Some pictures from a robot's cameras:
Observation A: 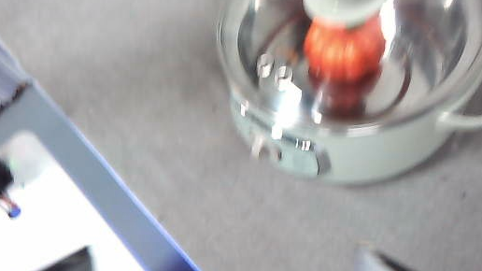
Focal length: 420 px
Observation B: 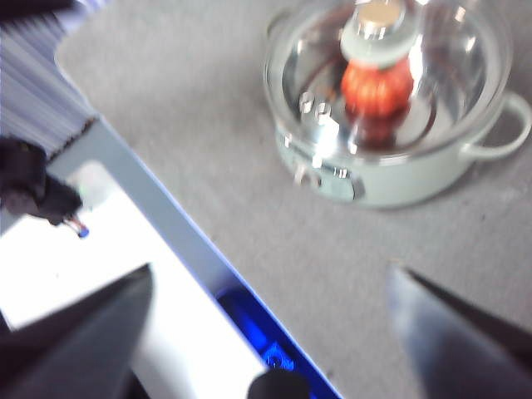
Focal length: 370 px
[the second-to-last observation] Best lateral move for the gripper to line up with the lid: right.
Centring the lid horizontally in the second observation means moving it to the left.
